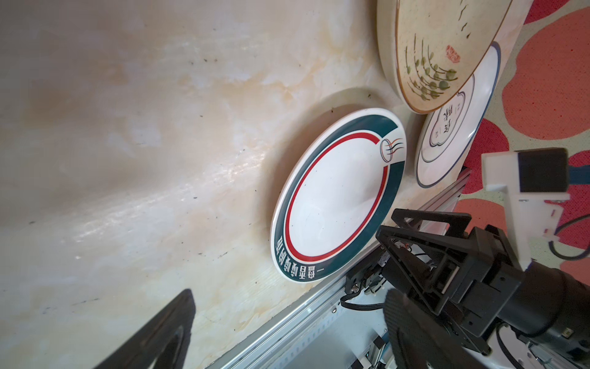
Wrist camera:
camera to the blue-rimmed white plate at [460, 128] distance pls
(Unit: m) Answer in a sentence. It's about 0.321 metres away.
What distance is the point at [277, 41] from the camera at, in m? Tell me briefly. Estimated at 0.122 metres.
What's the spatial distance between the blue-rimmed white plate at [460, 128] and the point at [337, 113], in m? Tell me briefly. 0.269 metres or so.
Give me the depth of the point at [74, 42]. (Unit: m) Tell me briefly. Around 0.080 metres.
